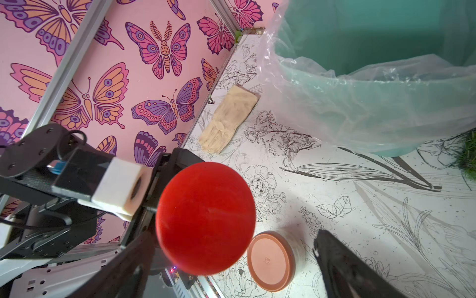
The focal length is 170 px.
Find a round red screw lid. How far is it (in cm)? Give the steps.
Location: (206, 219)
Opposite edges: (155, 218), (255, 218)
Size in the image = 255 - 155 = 100 px
Real size ≈ 5.9 cm
Depth = focal length · real size / size in the image = 170 · 5.9 / 100 = 10.0 cm
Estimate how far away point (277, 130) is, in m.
0.472
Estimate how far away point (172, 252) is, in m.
0.092
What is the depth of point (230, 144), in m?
0.552
